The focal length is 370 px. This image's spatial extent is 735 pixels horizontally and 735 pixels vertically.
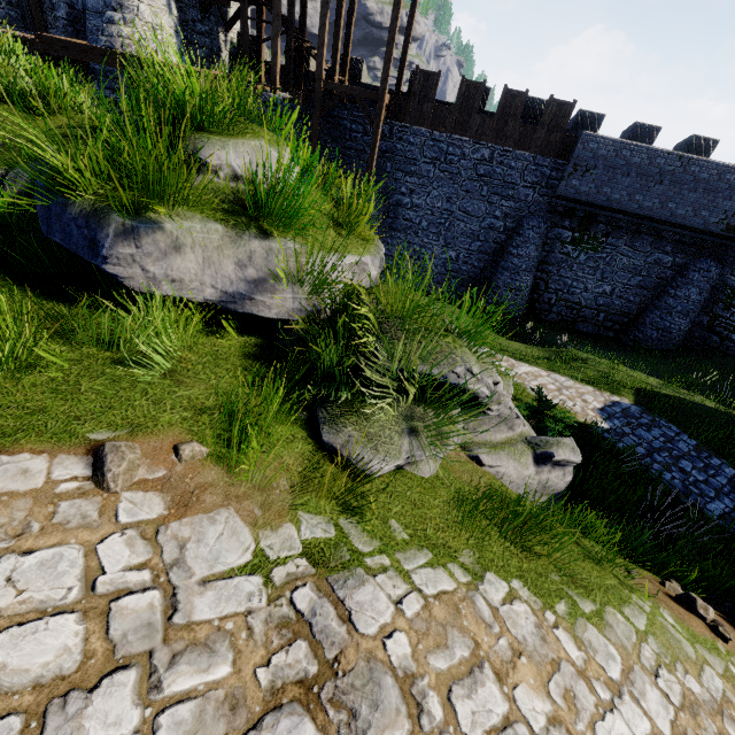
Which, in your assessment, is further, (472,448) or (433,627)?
(472,448)

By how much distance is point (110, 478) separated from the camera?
2.21m

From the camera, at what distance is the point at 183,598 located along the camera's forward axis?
1.97m

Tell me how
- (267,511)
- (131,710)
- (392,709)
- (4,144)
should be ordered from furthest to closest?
1. (4,144)
2. (267,511)
3. (392,709)
4. (131,710)

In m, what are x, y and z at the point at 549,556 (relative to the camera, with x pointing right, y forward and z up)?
(1.76, 3.55, -1.82)

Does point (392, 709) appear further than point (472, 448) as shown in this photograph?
No

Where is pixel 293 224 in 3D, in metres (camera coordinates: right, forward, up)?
(-0.79, 3.92, 1.53)

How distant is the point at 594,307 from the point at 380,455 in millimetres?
21559

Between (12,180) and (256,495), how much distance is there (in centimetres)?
469

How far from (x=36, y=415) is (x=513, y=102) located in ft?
66.9

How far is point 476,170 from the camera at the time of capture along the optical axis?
59.4 feet

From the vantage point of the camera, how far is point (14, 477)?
2.09 meters

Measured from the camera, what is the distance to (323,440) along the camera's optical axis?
3309 millimetres

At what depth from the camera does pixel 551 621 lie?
2762 mm

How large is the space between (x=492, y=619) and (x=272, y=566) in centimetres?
153

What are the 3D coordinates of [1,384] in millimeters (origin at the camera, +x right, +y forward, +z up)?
(-2504, 2516, -114)

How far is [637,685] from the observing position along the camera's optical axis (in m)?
2.70

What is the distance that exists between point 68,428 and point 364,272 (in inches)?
146

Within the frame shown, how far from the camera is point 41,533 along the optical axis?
6.35 ft

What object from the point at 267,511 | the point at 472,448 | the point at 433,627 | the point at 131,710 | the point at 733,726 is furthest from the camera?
the point at 472,448

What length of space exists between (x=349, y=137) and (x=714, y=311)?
20137mm

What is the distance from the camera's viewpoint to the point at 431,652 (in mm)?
2115

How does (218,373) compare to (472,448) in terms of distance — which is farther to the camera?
(472,448)
